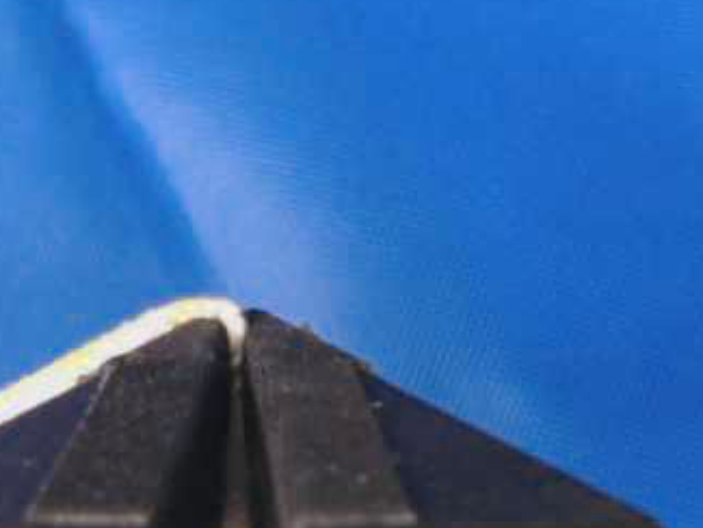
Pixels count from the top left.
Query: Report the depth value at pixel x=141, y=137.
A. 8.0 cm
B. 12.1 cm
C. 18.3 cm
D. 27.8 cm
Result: D
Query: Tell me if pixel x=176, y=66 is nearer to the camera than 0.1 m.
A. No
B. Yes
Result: A
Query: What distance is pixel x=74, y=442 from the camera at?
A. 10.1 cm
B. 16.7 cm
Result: A
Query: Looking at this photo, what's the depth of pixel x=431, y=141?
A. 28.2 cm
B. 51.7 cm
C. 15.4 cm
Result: A
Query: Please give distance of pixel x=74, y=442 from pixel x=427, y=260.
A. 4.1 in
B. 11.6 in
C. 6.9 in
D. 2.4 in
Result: C
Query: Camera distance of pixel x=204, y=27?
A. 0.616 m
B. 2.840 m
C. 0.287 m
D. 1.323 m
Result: C
